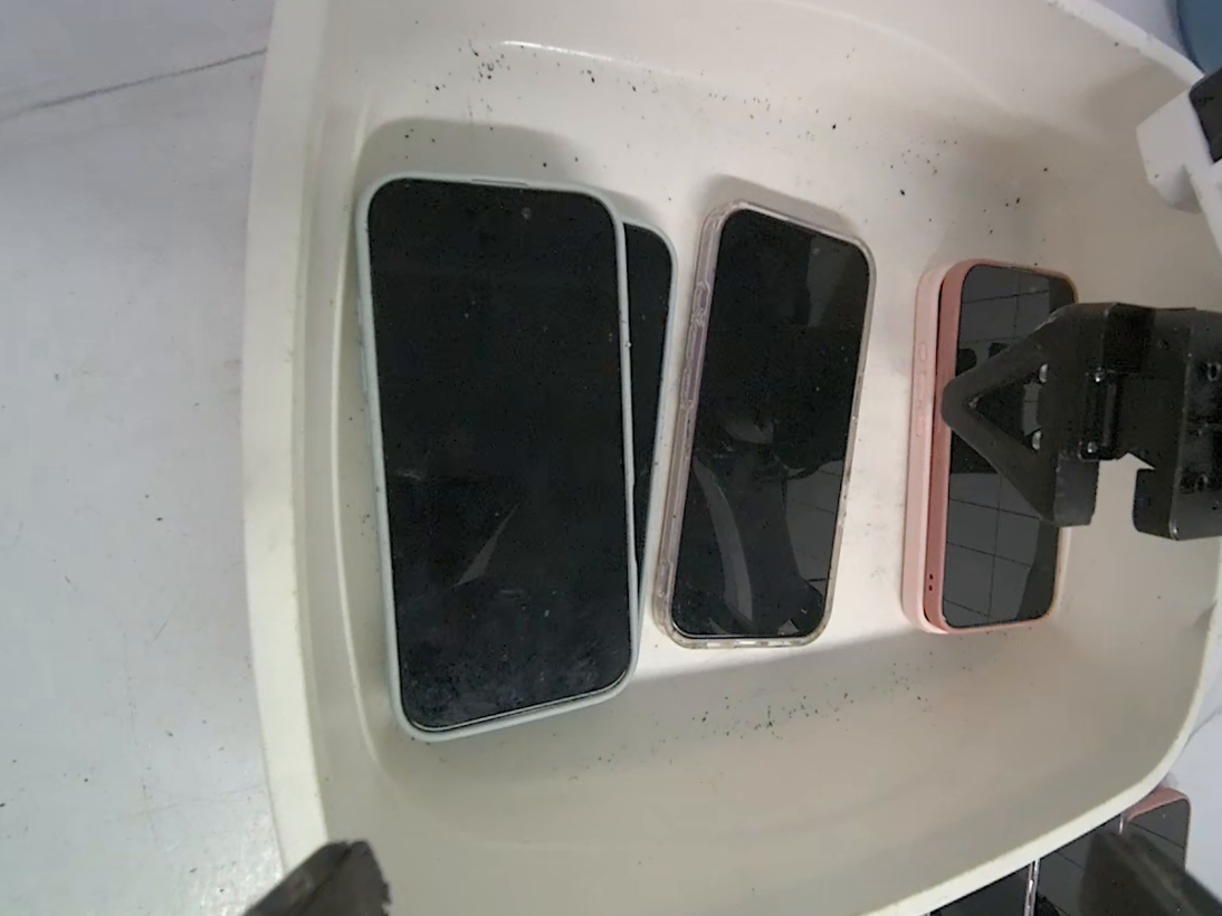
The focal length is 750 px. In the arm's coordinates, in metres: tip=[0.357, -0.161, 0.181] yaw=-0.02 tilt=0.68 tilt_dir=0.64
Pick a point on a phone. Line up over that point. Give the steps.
Phone: pixel (490, 264)
Where the gripper would land: (435, 599)
Error right in the picture ≈ 0.017 m
Error up in the picture ≈ 0.089 m
Picture right, in the arm's axes = (cos(yaw), sin(yaw)) = (cos(-0.02), sin(-0.02)) = (1.000, -0.020)
Picture up, in the arm's axes = (-sin(yaw), cos(yaw)) = (0.020, 1.000)
Move = error right · picture right + error up · picture up = 0.017 · (1.000, -0.020) + 0.089 · (0.020, 1.000) = (0.019, 0.089) m
Target = tip + move = (0.357, -0.161) + (0.019, 0.089) = (0.376, -0.072) m
Length of the move = √(0.019² + 0.089²) = 0.091 m
Lined up to begin with (within 0.02 m)? 0.091 ≥ 0.02, so no
